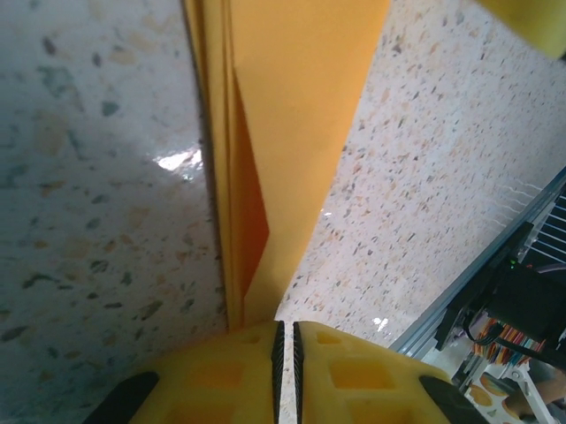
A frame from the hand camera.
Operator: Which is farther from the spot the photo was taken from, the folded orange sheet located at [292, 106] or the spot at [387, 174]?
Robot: the spot at [387, 174]
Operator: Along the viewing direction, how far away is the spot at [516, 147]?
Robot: 206 millimetres
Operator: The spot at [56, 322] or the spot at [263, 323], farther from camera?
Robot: the spot at [263, 323]
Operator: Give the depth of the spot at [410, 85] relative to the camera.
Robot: 91 millimetres
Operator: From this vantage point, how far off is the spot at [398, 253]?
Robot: 146 millimetres
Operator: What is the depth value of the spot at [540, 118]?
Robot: 218 millimetres
